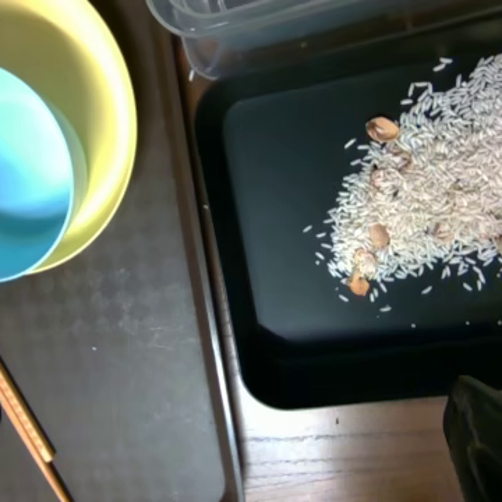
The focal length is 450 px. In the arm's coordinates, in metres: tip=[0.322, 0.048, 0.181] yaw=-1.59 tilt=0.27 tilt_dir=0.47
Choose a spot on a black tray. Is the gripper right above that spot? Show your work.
Black tray: pixel (403, 364)
Where the gripper would land: (257, 246)
Offset right in the picture ≈ 0.091 m
Offset up in the picture ≈ -0.070 m
Picture right, in the arm's axes = (cos(yaw), sin(yaw)) = (cos(-1.59), sin(-1.59)) = (-0.019, -1.000)
Picture up, in the arm's axes = (-sin(yaw), cos(yaw)) = (1.000, -0.019)
Move = offset right × picture right + offset up × picture up = 0.091 × (-0.019, -1.000) + (-0.070) × (1.000, -0.019) = (-0.072, -0.090) m
Goal = tip + move = (0.322, 0.048) + (-0.072, -0.090) = (0.250, -0.042) m
Distance to move = √((-0.072)² + (-0.090)²) = 0.115 m
Lined up (within 0.02 m)? 0.115 ≥ 0.02, so no
